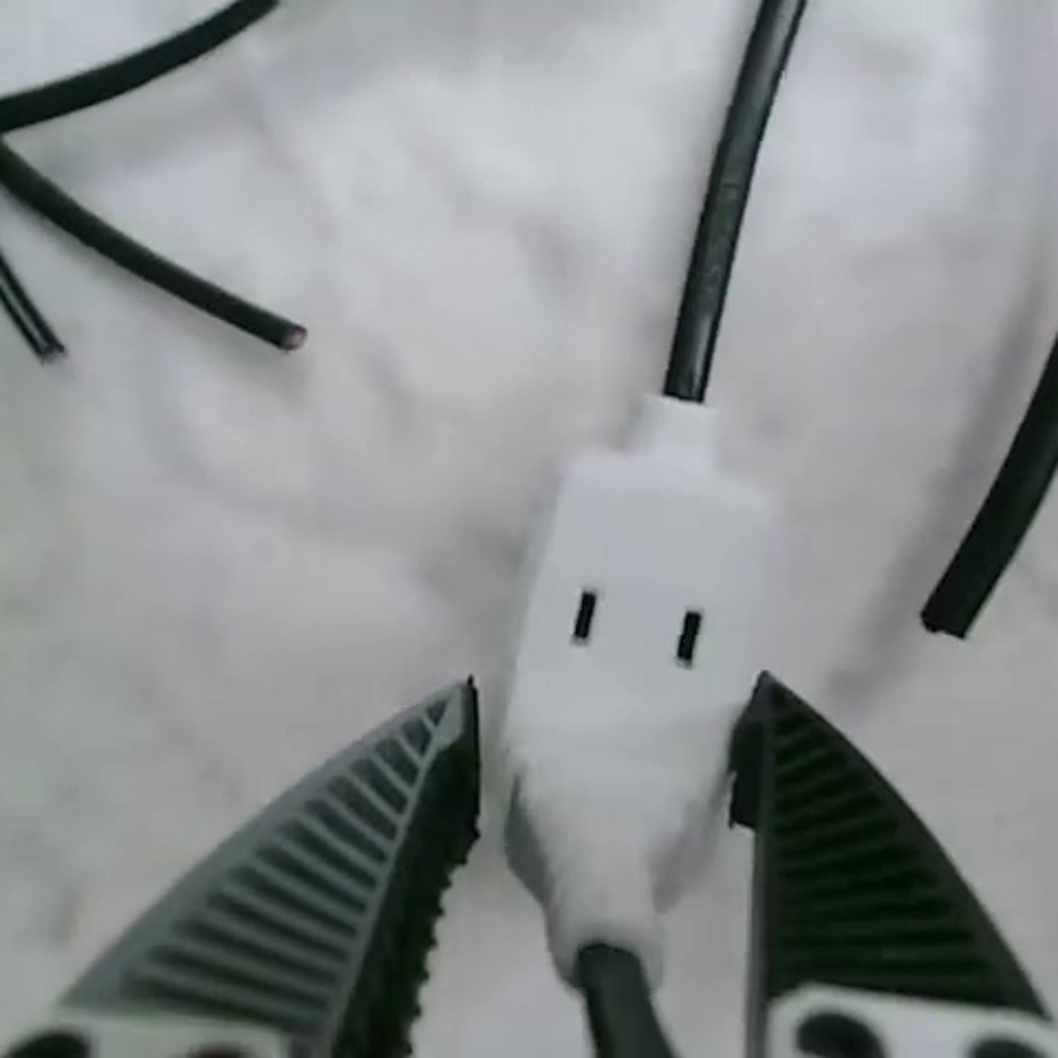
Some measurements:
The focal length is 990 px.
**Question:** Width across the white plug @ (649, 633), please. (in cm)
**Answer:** 2.6 cm

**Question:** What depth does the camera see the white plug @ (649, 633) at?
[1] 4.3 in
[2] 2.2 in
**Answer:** [1]

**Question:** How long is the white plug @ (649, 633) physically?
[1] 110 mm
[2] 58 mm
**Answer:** [2]

